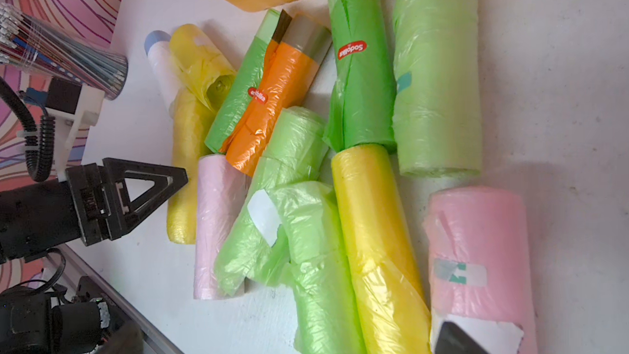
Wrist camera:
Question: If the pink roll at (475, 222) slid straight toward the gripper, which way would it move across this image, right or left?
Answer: left

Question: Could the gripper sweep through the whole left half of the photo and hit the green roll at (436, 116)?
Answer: no

